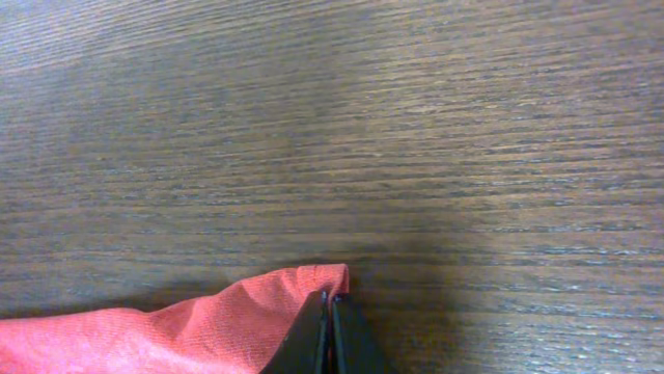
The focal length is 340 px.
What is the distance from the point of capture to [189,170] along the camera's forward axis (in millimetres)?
130

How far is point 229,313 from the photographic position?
0.104 meters

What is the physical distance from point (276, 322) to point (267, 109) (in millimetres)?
75

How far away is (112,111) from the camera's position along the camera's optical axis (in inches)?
5.84

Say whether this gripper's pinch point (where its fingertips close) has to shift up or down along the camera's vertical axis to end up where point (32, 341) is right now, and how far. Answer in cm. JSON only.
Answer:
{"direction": "down", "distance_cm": 2.3}

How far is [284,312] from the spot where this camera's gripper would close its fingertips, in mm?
16

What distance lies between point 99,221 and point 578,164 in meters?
0.171

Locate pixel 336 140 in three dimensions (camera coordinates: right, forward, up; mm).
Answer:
(3, 116, 15)

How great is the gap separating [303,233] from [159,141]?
0.074m

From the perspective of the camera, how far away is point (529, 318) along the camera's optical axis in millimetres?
89

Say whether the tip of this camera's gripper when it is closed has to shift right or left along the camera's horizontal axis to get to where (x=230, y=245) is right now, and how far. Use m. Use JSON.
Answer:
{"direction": "left", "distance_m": 0.034}

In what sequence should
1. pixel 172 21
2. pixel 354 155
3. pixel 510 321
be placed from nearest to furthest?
pixel 510 321 → pixel 354 155 → pixel 172 21

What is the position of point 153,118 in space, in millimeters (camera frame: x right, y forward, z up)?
(-74, 141, 28)

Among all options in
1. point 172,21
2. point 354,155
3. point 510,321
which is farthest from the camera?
point 172,21

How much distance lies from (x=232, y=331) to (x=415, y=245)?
6.1 centimetres

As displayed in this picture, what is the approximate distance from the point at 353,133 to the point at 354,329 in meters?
0.066

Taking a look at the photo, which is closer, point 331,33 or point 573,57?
point 573,57

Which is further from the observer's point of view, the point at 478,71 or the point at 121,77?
the point at 121,77

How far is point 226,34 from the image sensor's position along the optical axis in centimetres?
14.1

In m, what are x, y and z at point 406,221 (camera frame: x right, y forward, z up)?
(0.024, 0.103, -0.011)

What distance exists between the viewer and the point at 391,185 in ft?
0.352

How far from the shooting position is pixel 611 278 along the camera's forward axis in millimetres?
86

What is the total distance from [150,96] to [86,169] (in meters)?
0.043

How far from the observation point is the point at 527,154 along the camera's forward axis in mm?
99

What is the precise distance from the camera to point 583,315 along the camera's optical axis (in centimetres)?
8.6

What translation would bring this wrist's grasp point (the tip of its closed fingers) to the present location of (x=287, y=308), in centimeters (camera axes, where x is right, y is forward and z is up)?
(-1.2, 0.7, -0.2)

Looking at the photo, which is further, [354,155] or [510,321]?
[354,155]
